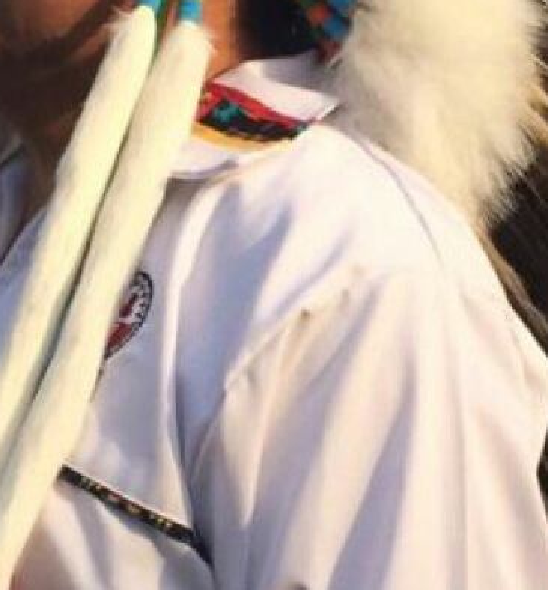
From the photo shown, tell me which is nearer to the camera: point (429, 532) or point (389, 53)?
point (429, 532)

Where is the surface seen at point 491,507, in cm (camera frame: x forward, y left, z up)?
(126, -19, -18)

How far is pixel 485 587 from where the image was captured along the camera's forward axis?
1.24 metres

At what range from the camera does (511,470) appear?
128 centimetres

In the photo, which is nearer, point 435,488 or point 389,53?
point 435,488

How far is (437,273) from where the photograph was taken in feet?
4.31

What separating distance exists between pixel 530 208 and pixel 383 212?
39cm

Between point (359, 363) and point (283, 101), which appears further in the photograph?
point (283, 101)

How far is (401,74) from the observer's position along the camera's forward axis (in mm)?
1547

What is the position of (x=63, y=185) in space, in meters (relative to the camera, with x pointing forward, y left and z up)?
(1.43, 0.21, 0.11)

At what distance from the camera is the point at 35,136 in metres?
1.70

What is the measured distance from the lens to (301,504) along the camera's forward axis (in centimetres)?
123

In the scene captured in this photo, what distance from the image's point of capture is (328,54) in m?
1.63

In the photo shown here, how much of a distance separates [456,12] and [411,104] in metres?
0.11

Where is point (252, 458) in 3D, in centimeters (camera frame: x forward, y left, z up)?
(126, 2, -14)

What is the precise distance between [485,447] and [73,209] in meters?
0.47

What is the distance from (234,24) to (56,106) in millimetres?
232

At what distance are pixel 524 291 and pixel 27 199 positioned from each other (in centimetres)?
63

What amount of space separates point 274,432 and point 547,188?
60 cm

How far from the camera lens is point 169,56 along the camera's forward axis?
1.47 m

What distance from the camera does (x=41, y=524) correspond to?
4.37 ft
